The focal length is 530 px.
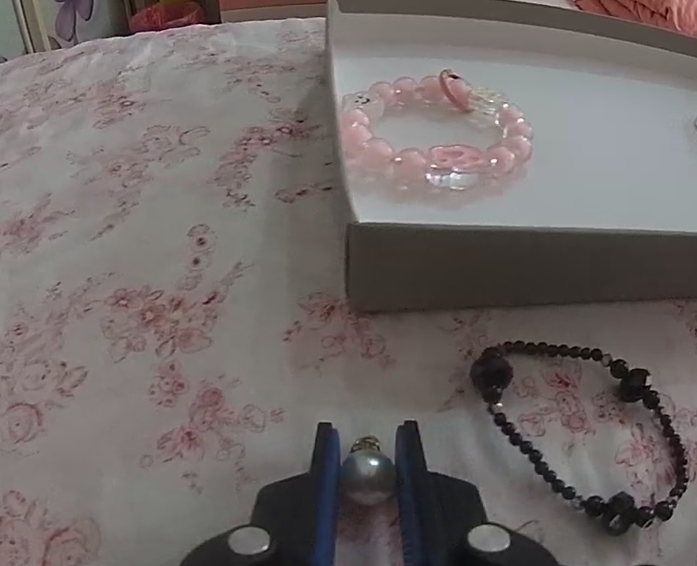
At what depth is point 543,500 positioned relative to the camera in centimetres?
11.7

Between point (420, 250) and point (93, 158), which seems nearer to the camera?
point (420, 250)

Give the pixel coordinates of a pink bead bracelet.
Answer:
[436, 144]

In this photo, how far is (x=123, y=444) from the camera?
0.12 m

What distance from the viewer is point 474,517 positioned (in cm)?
8.3

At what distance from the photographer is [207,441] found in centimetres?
12.7

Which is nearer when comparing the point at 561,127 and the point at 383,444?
the point at 383,444

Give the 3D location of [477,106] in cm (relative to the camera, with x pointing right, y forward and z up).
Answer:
(5.8, 22.6, 8.1)

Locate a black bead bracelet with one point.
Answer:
(585,430)

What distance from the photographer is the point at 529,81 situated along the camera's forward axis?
26.1 centimetres

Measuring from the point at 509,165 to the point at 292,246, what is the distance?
0.09 metres

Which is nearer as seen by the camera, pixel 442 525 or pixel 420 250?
pixel 442 525

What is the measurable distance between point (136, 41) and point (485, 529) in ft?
1.14

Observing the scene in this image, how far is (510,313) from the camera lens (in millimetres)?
156

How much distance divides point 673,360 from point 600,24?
0.24m

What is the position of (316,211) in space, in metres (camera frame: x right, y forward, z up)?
(-0.011, 0.187, 0.026)

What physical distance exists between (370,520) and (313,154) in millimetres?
145

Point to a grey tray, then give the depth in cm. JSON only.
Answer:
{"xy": [585, 271], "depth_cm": 14.5}

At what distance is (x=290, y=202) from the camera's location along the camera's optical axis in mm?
190

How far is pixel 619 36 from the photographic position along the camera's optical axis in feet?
0.93

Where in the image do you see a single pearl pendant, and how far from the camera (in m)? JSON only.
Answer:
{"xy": [366, 478], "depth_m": 0.115}
